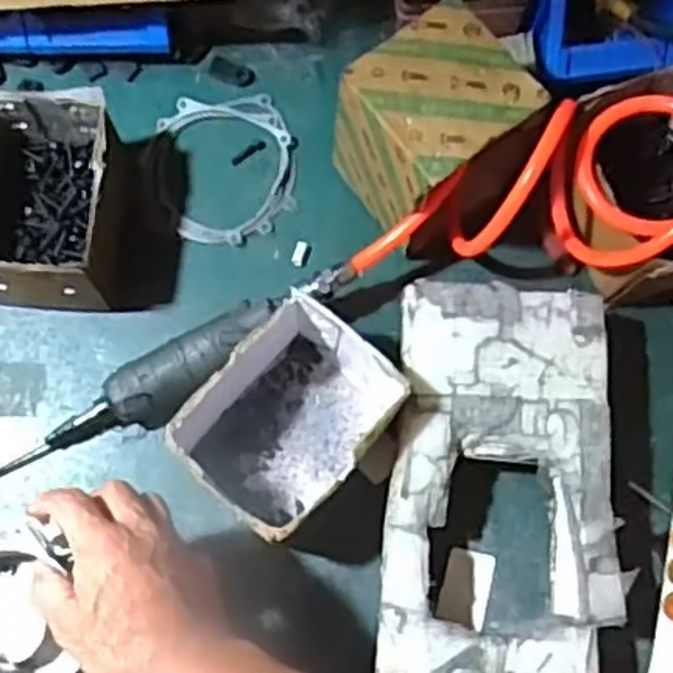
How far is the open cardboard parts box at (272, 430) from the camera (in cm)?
63.8
